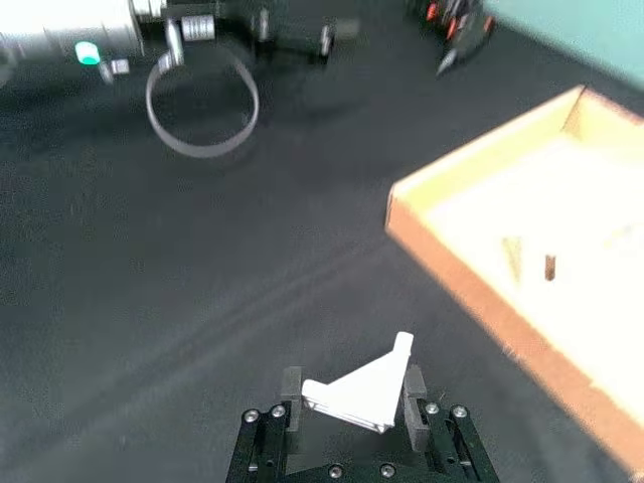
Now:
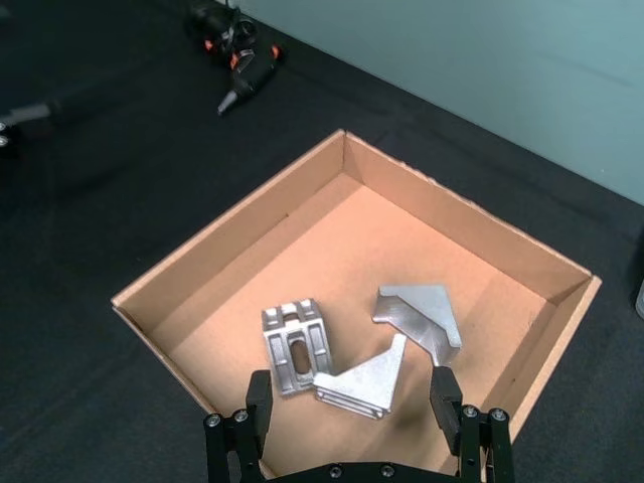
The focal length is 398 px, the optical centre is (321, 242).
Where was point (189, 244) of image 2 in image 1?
[449, 158]
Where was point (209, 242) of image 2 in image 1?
[462, 161]
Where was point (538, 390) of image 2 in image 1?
out of view
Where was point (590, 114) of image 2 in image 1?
out of view
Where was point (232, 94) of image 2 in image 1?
[451, 56]
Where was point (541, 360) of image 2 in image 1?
out of view
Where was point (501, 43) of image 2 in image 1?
out of view
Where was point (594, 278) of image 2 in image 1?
out of view
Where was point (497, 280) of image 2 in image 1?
out of view
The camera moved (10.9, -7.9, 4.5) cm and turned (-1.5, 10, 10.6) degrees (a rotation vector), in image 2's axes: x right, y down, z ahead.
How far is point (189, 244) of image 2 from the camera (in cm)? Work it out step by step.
Match in image 1: (449, 158)
Lens distortion: small
Without the rotation = (449, 158) rotated by (1.5, -10, -10.6) degrees = (359, 135)
Shift in x = 359 - 189 = 170 px
Pixels from centre = 359 - 321 = 38 px
Depth = (focal length * move right - pixels from centre * move ahead) / shift = (398 * 10.9 - 38 * 4.5) / 170 = (4338.2 - 171) / 170 = 4167.2 / 170 = 24.5 cm
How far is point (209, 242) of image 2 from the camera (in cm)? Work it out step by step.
Match in image 1: (462, 161)
Lens distortion: small
Without the rotation = (462, 161) rotated by (1.5, -10, -10.6) degrees = (371, 136)
Shift in x = 371 - 209 = 162 px
Pixels from centre = 371 - 321 = 50 px
Depth = (focal length * move right - pixels from centre * move ahead) / shift = (398 * 10.9 - 50 * 4.5) / 162 = (4338.2 - 225) / 162 = 4113.2 / 162 = 25.4 cm
